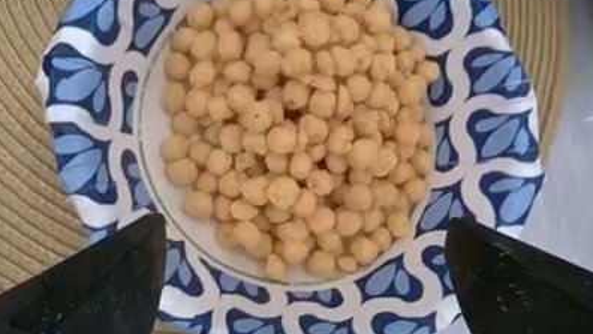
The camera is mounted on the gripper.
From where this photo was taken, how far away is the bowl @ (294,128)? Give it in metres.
0.186
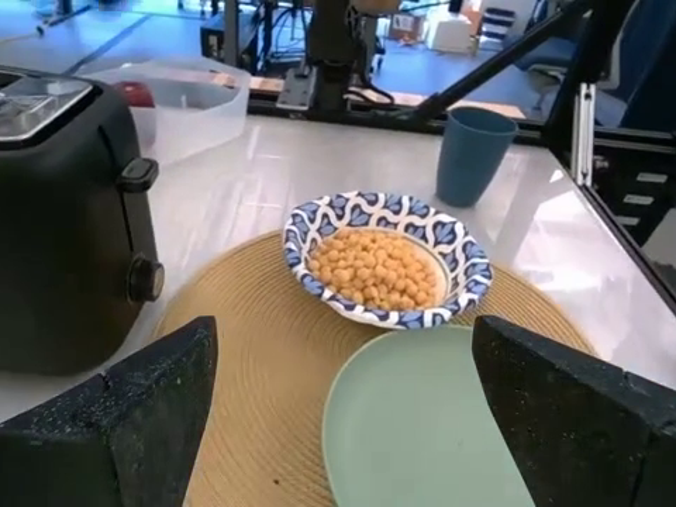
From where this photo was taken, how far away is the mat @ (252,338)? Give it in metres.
0.375
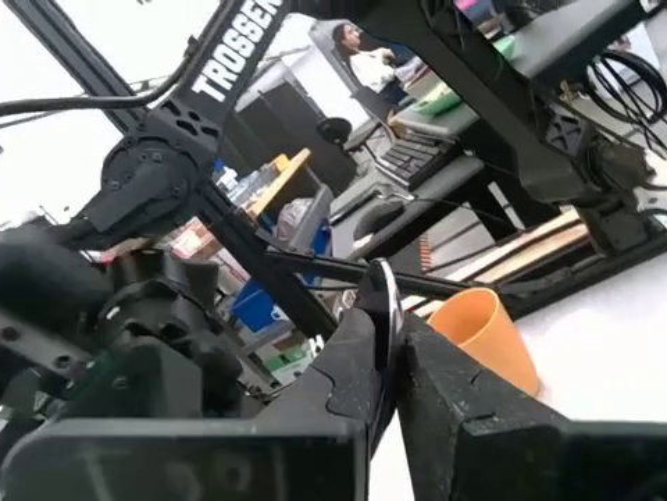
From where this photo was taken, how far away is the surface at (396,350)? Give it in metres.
0.092
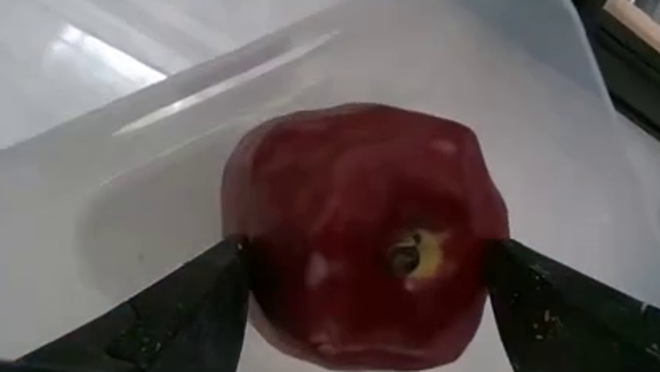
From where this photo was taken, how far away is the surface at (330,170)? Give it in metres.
0.100
